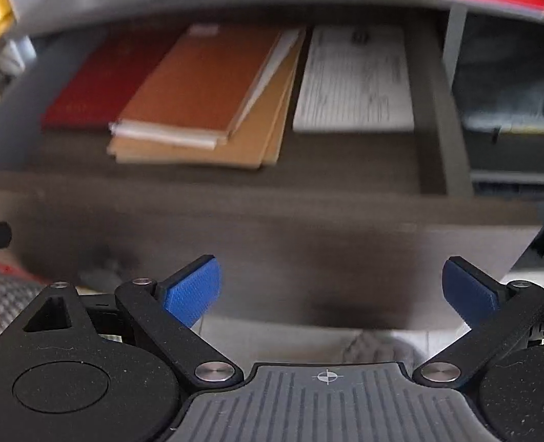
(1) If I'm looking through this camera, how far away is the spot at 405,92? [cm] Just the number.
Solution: 40.3
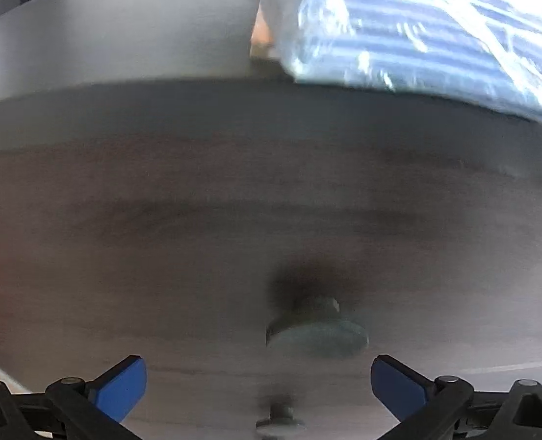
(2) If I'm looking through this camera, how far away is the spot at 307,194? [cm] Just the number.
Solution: 11.8
